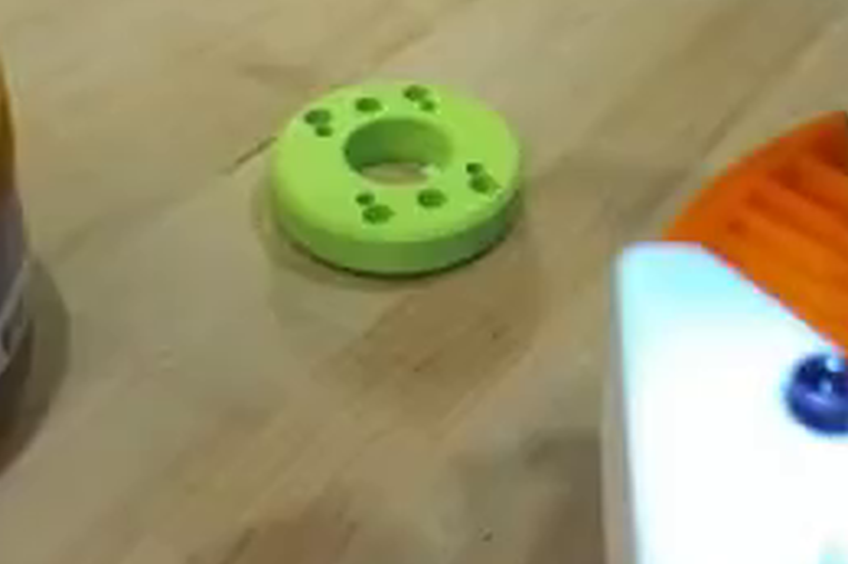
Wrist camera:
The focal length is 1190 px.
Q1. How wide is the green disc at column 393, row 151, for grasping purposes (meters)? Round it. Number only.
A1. 0.08

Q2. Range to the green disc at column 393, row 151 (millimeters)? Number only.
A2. 433

